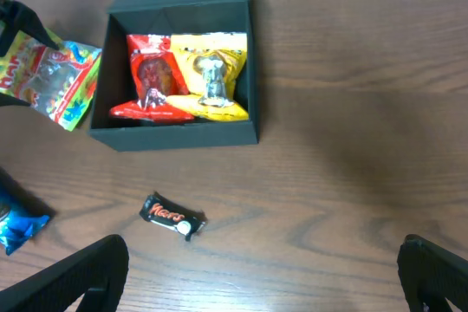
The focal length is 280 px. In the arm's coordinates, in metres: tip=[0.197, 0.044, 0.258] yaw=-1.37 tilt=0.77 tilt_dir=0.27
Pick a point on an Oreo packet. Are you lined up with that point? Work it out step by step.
Oreo packet: pixel (12, 224)
Going straight down, the gripper lands at: (277, 254)
Gap right in the picture ~ -0.326 m
Gap up in the picture ~ 0.032 m
Picture right, in the arm's axes = (cos(yaw), sin(yaw)) = (cos(-1.37), sin(-1.37)) = (0.199, -0.980)
Picture up, in the arm's axes = (-sin(yaw), cos(yaw)) = (0.980, 0.199)
Move = gap right * picture right + gap up * picture up = -0.326 * (0.199, -0.980) + 0.032 * (0.980, 0.199) = (-0.034, 0.326) m
Goal = tip + move = (0.197, 0.044) + (-0.034, 0.326) = (0.163, 0.370) m
Distance to move = sqrt((-0.034)**2 + 0.326**2) = 0.328 m
Lined up (within 0.02 m)? 0.328 >= 0.02, so no
